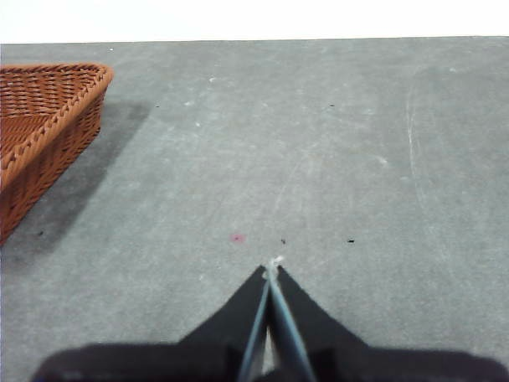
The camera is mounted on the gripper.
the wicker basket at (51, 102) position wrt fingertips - 25.8 centimeters left / 1.8 centimeters up / 33.7 centimeters forward
